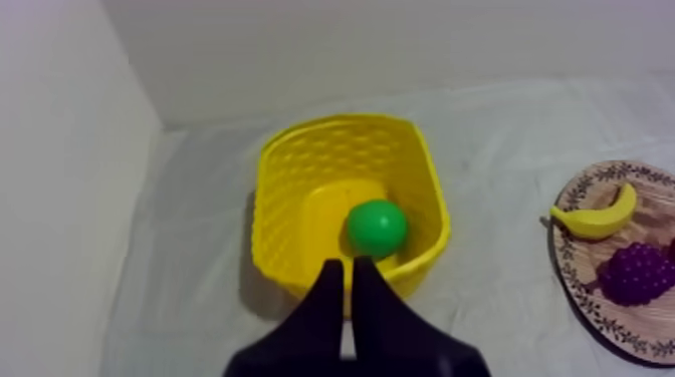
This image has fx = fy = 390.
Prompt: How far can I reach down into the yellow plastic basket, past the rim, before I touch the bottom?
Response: Roughly 111 millimeters.

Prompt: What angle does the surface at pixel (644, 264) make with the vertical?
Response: Roughly 86 deg.

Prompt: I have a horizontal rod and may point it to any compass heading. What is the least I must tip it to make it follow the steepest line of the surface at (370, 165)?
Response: Roughly 80 deg.

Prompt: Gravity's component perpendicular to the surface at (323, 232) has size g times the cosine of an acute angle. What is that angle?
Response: Roughly 1 deg.

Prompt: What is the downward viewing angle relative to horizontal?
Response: Roughly 49 deg.

